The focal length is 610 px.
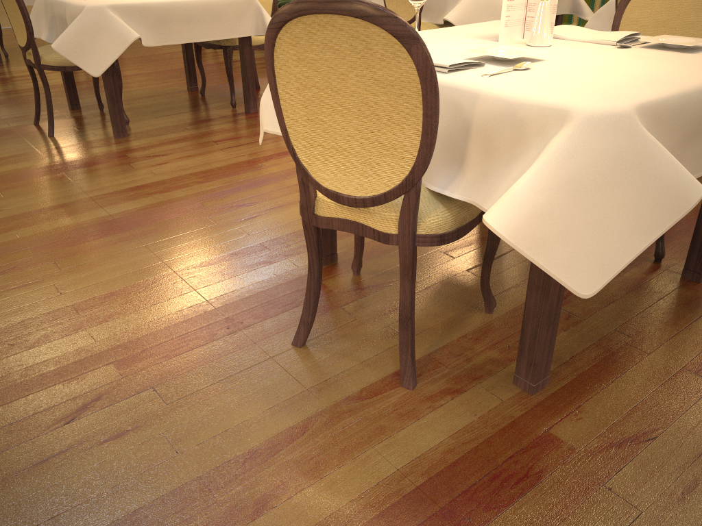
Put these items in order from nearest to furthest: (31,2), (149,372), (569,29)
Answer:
(149,372) < (569,29) < (31,2)

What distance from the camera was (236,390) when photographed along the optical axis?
1608mm

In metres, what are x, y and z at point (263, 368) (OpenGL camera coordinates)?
(-0.24, -0.29, -1.69)

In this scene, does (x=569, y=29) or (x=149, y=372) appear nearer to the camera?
(x=149, y=372)

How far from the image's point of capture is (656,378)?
1.63 meters

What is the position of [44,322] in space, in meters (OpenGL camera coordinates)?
(-0.96, -0.19, -1.91)

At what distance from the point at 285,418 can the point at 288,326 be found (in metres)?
0.41

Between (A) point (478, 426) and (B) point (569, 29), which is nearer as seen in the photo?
(A) point (478, 426)

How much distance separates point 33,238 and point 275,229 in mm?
975

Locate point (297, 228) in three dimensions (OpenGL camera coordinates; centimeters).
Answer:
(-22, 14, -251)

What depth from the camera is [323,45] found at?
1294 mm

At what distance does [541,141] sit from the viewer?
127 centimetres

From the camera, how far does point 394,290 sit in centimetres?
206

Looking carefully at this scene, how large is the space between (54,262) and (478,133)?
168 centimetres

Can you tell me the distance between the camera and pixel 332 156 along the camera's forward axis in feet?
4.77

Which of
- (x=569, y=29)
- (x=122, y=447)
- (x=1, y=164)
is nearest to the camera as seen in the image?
(x=122, y=447)

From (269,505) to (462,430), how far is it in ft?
1.61

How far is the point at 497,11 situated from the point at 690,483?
11.9 ft

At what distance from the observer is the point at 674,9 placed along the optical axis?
229cm

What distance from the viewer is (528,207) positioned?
1.17m

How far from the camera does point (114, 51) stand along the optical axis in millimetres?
3340

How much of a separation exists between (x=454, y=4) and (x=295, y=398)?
365 centimetres

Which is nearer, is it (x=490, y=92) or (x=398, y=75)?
(x=398, y=75)
